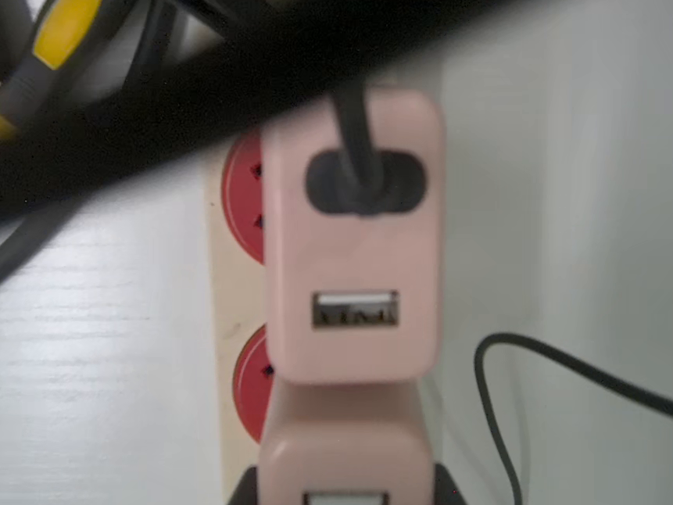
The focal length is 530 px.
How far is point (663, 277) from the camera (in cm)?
16.6
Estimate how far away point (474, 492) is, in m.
0.173
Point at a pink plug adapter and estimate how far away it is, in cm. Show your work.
Location: (349, 271)
Edge pixels: (265, 237), (442, 233)
Apparent span = sqrt((442 - 265)^2 + (237 - 233)^2) = 177 px
True span ≈ 2.7 cm
Distance = focal length * true span / apparent span = 530 * 2.7 / 177 = 8.1 cm
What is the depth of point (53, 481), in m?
0.162
